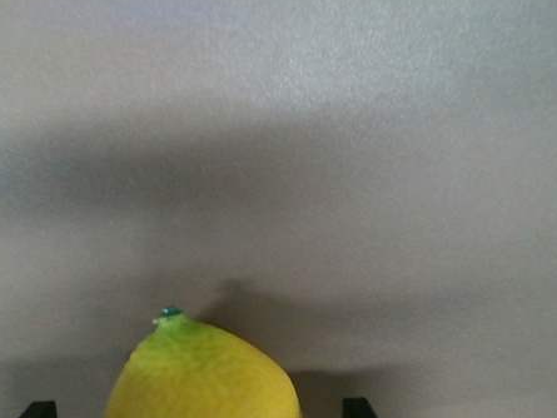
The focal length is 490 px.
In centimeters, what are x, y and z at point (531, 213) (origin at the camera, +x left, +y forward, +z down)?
(-7.6, 15.3, 0.2)

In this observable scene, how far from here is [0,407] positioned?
6.34 inches

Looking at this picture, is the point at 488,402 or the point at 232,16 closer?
the point at 232,16

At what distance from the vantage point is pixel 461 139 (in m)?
0.148

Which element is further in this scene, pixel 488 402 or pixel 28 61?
pixel 488 402

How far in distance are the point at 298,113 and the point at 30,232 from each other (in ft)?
0.303

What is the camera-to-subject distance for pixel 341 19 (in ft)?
0.458

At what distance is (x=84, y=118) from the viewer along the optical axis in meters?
0.142

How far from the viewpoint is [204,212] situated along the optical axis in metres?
0.149

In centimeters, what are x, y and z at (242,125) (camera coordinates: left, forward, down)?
(1.1, 14.4, -2.5)

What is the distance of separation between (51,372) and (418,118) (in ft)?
0.477

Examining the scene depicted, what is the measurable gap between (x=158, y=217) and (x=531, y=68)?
116mm

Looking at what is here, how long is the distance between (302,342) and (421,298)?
0.133ft

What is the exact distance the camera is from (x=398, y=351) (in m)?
0.161

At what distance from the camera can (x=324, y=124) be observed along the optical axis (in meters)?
0.145

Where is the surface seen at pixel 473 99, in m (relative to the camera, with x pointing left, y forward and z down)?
(-0.055, 0.145, -0.031)

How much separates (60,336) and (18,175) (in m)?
0.055

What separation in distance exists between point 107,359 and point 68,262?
0.036 meters

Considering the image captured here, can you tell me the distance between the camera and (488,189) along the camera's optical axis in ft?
0.495

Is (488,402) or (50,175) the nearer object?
(50,175)

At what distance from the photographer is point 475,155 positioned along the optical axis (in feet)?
0.488
